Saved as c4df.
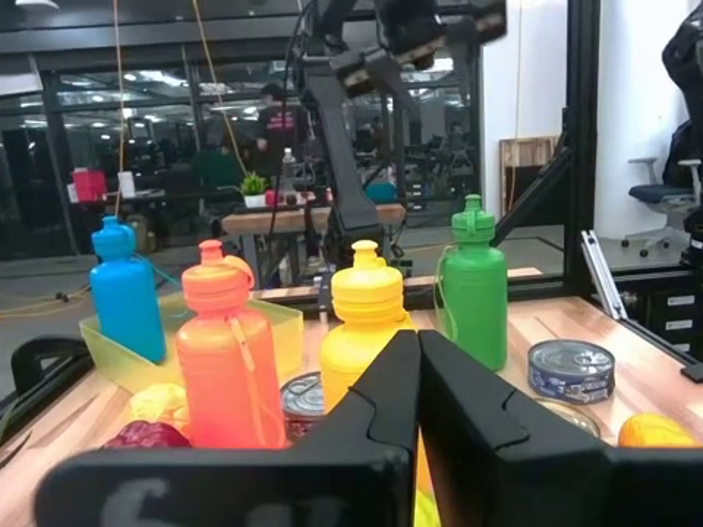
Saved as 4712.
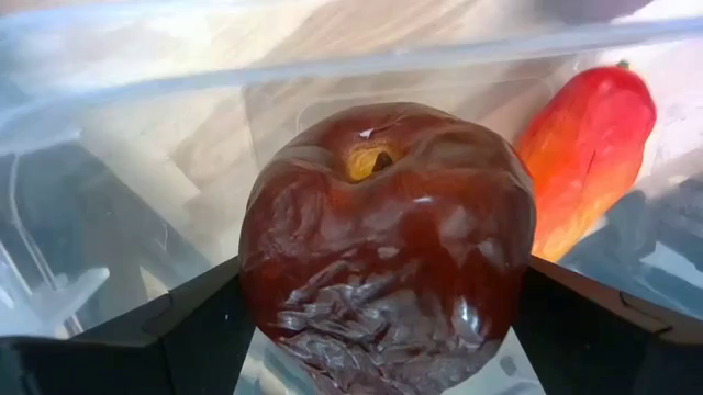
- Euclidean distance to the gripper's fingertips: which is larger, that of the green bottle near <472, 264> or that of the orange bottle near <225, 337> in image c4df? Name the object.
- The green bottle
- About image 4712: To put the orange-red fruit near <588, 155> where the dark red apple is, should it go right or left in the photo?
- Left
